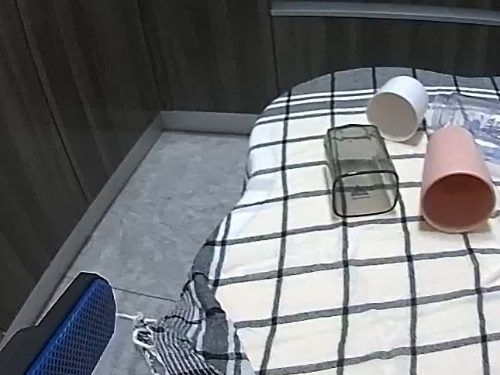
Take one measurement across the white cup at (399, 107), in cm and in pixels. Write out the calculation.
Real size ≈ 6.5 cm
Opposite edges: (380, 89), (419, 126)
Size in pixels = sqrt((419 - 380)^2 + (126 - 89)^2) = 54 px
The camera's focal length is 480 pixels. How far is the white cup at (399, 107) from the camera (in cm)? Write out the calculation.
Depth = focal length * real size / size in pixels = 480 * 6.5 / 54 = 57.8 cm
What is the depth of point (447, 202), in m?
0.459
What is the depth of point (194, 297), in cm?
40.3
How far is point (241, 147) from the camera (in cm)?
144.2
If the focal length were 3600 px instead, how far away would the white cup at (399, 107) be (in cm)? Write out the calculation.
Depth = focal length * real size / size in pixels = 3600 * 6.5 / 54 = 433.3 cm
